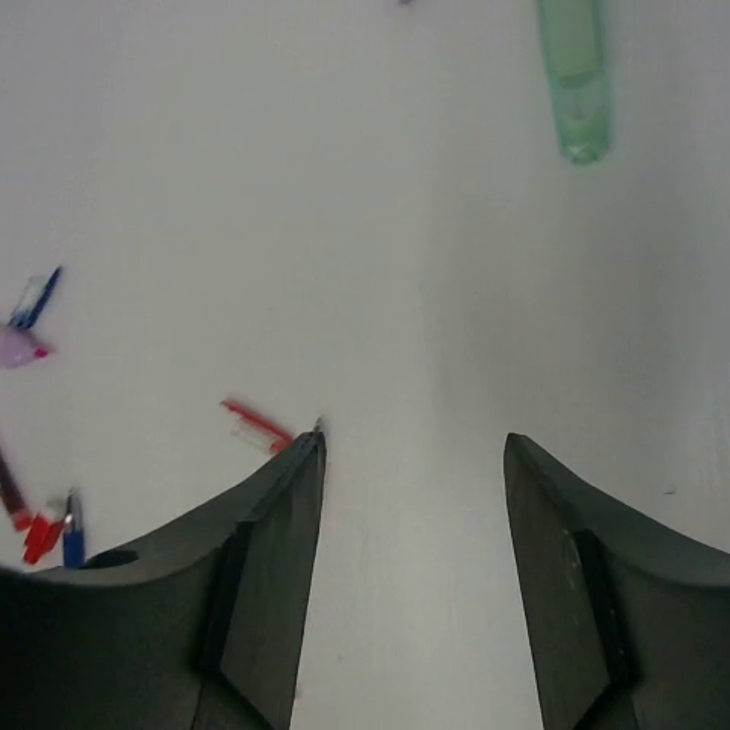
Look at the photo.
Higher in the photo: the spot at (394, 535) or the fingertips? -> The fingertips.
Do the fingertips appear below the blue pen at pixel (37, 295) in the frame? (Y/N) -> Y.
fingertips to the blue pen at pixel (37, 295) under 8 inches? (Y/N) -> N.
